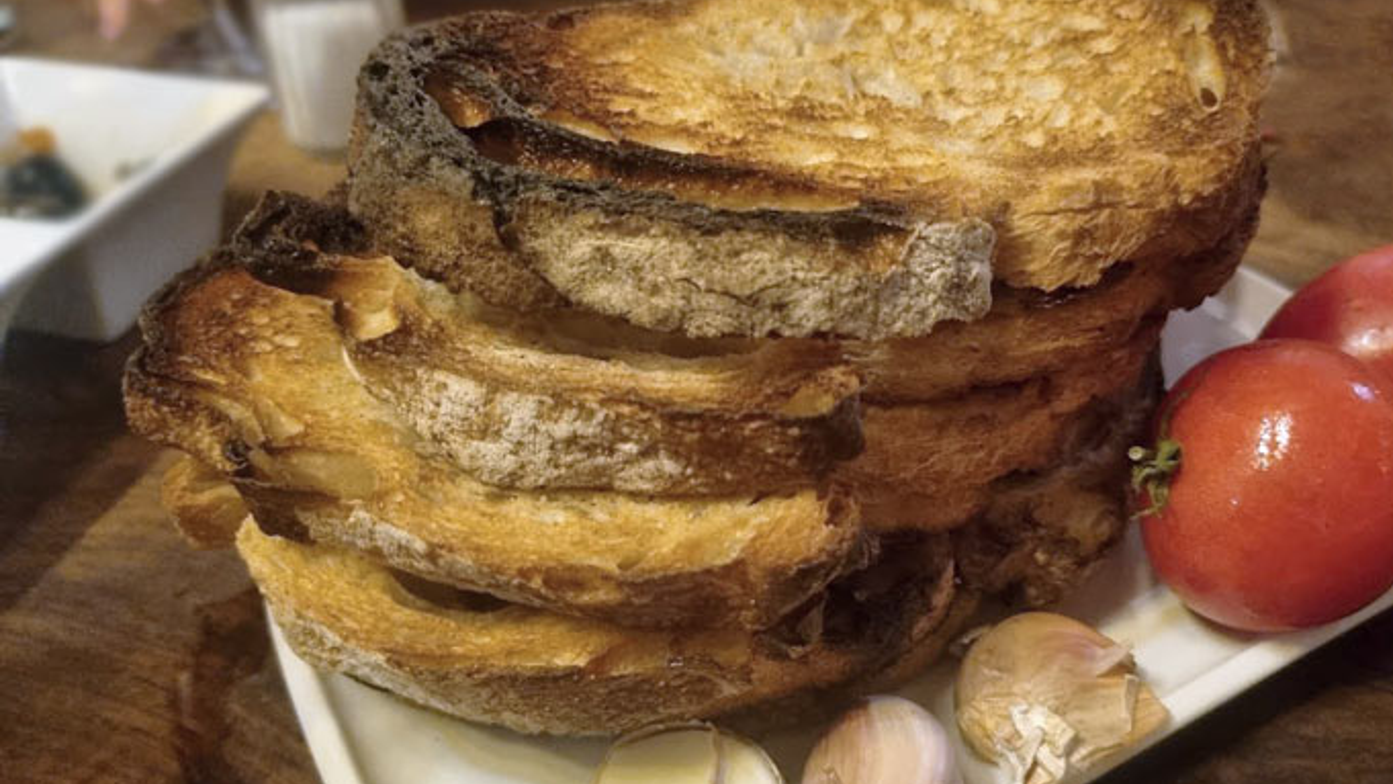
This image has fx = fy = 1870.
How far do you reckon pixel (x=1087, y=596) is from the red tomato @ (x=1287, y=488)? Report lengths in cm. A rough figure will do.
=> 4 centimeters
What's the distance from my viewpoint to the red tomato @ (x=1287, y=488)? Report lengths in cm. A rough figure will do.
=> 30 centimeters
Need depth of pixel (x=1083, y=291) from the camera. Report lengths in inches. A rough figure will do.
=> 12 inches
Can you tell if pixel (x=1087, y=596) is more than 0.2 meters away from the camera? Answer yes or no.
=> yes
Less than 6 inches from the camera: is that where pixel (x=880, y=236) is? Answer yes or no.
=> no
